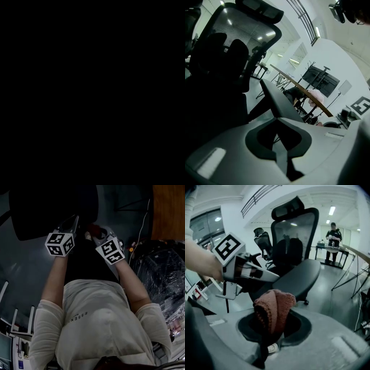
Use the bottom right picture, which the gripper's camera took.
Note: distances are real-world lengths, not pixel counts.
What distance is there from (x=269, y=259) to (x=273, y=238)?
0.965m

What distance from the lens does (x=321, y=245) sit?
1.206 meters

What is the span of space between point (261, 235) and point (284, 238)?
95.5cm

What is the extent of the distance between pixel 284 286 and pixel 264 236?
1385 mm

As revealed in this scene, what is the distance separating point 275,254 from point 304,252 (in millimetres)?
333

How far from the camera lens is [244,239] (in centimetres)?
278.3

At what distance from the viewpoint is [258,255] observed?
0.541 meters

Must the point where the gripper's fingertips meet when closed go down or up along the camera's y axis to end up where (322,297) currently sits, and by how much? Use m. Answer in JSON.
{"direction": "down", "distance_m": 0.246}

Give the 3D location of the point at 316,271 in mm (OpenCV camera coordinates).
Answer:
(127, -21, 153)

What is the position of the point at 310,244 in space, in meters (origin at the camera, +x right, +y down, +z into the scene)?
(0.234, -0.237, 0.319)

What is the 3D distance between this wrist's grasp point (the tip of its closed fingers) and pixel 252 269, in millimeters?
93

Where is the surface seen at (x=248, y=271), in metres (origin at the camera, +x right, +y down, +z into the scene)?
(-0.069, -0.015, 0.121)

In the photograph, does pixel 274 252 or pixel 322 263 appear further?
pixel 322 263

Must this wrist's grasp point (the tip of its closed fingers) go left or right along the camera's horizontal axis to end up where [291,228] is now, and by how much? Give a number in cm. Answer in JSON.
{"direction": "right", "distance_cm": 13.0}

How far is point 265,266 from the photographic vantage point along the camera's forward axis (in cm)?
196.9

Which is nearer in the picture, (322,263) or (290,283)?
(290,283)

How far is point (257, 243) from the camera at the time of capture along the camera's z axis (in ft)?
4.312

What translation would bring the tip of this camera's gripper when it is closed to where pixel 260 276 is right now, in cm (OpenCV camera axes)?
(-3.3, -5.7, 2.6)

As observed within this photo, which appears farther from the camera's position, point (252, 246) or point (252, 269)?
point (252, 246)

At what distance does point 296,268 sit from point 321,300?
2.729 ft

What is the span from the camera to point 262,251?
4.566ft

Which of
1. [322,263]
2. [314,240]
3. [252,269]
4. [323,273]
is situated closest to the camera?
[252,269]

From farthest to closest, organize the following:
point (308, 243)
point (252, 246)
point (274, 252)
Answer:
point (252, 246), point (274, 252), point (308, 243)

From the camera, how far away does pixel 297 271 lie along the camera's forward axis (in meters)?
0.171

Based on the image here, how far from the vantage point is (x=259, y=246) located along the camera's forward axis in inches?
53.67

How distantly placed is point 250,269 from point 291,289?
0.106 m

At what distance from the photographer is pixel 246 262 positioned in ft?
0.382
